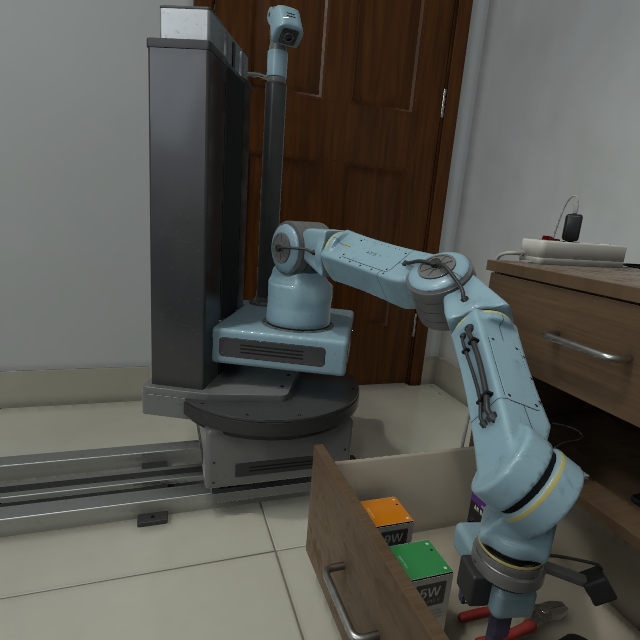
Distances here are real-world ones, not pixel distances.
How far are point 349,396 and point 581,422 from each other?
467 millimetres

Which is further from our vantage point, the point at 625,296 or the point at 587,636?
the point at 587,636

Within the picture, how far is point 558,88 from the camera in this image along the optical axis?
1.275 m

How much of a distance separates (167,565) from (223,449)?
0.224m

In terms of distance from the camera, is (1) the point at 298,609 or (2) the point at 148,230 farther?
(2) the point at 148,230

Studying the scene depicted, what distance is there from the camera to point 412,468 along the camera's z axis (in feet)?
2.629

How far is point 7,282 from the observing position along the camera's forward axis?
129.9 centimetres

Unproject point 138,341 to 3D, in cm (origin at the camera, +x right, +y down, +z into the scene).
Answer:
(-58.3, 6.9, 145.4)

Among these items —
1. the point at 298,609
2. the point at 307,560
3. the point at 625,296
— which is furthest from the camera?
the point at 307,560

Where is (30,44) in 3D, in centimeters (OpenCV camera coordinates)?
(-75.7, -72.0, 118.3)

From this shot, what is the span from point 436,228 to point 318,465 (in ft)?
3.891

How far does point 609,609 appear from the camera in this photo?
0.704m

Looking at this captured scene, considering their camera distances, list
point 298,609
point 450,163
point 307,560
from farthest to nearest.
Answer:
point 450,163
point 307,560
point 298,609

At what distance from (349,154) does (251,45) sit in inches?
17.20

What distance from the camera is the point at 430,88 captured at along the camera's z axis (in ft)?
5.105

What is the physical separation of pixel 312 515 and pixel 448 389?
3.670 ft

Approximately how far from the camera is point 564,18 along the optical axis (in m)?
1.255

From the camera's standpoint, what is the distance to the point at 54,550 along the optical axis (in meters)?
0.847

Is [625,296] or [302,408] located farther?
[302,408]

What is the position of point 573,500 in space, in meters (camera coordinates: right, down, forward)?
(0.220, 0.156, 0.392)

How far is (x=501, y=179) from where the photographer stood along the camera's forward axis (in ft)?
4.894

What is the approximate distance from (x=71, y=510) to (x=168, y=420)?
1.600 ft

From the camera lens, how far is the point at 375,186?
1585 mm
